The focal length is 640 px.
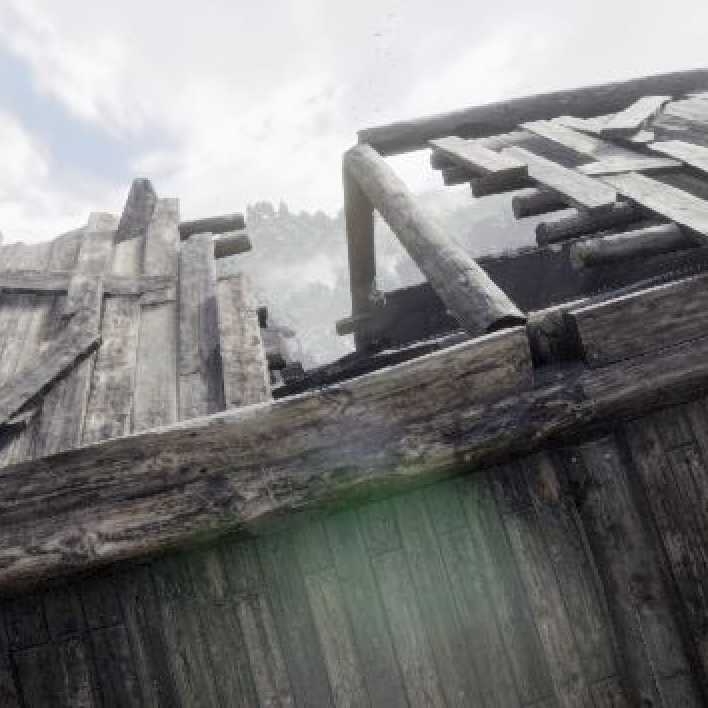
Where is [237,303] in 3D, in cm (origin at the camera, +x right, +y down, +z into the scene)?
(-117, -50, 635)

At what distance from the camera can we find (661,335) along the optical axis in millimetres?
4549

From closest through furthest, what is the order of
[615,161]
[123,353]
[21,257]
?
[123,353] → [615,161] → [21,257]

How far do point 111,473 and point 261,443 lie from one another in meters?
1.00

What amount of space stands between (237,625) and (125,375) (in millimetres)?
2636

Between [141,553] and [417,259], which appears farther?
[417,259]

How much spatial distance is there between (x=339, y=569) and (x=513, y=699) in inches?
57.6

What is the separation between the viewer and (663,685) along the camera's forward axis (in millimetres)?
4212

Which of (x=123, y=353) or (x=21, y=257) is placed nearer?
(x=123, y=353)

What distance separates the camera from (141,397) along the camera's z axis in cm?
558

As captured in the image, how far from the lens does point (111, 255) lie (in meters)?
7.62

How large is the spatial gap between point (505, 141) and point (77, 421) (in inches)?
239

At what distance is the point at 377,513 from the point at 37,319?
449 cm

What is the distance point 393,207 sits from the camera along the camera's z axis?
7224 millimetres

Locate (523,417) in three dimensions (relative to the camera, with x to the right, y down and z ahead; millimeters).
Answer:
(1136, 433, 4345)

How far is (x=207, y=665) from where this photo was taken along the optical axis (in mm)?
4119

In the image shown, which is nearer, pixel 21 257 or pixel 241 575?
pixel 241 575

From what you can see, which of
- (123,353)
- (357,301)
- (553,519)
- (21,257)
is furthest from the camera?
(357,301)

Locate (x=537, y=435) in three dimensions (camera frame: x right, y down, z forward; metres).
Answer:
(1.24, 0.56, 4.36)

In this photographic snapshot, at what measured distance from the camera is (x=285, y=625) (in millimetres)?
4204

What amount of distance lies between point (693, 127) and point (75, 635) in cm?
800

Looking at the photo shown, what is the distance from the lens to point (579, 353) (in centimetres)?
461

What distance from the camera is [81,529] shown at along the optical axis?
13.2 feet
